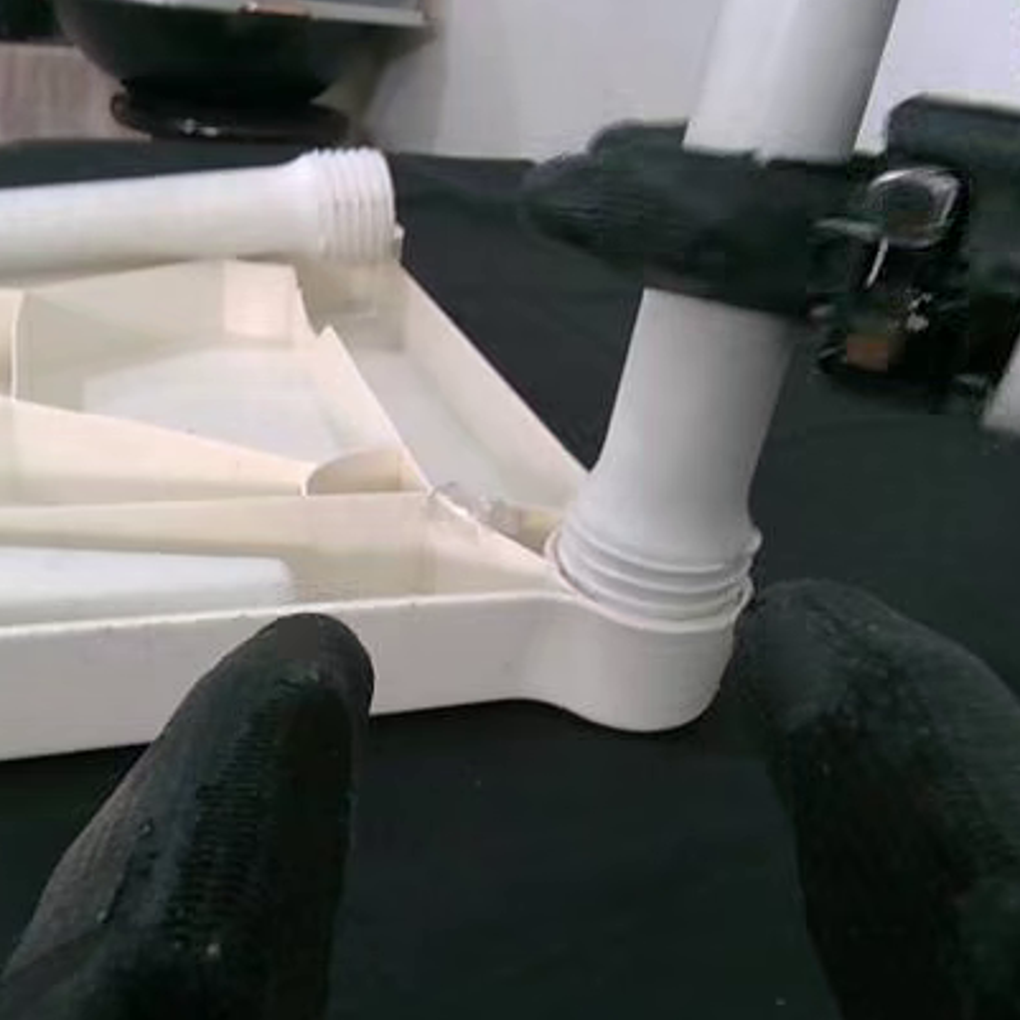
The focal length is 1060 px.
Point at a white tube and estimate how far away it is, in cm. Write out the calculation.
Position in the image: (324, 204)
Edge pixels: (27, 188), (32, 274)
Size in the image = √((32 - 27)² + (274 - 188)²) = 86 px
Physical size ≈ 3.6 cm
Distance = focal length × physical size / size in the image = 1060 × 3.6 / 86 = 44.4 cm
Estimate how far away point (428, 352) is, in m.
0.468
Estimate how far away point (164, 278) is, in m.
0.442
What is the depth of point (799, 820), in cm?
8.1
